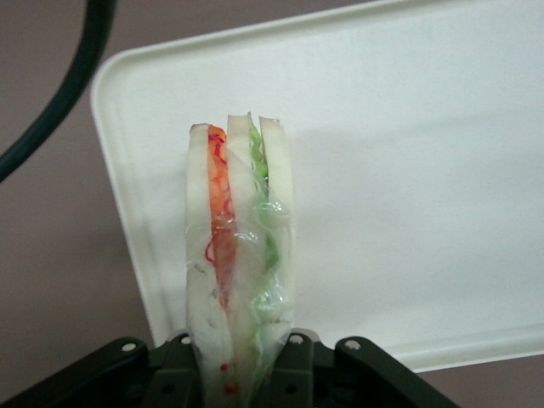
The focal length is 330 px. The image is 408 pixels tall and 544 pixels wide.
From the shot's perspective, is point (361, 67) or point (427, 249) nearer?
point (361, 67)

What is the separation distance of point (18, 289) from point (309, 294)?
9.12 inches

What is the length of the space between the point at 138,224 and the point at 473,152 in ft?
0.818

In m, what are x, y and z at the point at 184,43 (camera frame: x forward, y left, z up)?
(0.221, 0.061, 0.111)

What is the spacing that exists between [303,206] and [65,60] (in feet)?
0.645

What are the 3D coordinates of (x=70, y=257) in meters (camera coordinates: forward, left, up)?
(0.256, 0.159, -0.038)

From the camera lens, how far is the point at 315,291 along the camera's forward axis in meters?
0.255

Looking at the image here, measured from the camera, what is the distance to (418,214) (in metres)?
0.244

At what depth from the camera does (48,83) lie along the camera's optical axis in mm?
232

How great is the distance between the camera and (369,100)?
23.0cm

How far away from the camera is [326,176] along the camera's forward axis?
0.785ft

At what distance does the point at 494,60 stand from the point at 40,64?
12.36 inches

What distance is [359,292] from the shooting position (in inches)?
10.03

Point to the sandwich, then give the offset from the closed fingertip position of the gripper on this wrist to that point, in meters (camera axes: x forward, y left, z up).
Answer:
(240, 255), offset (-0.052, -0.001, 0.036)

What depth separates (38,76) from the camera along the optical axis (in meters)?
0.231

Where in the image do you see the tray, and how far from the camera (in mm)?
(407, 170), 238 mm

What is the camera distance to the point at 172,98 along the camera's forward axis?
23.0 centimetres

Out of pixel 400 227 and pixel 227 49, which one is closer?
pixel 227 49
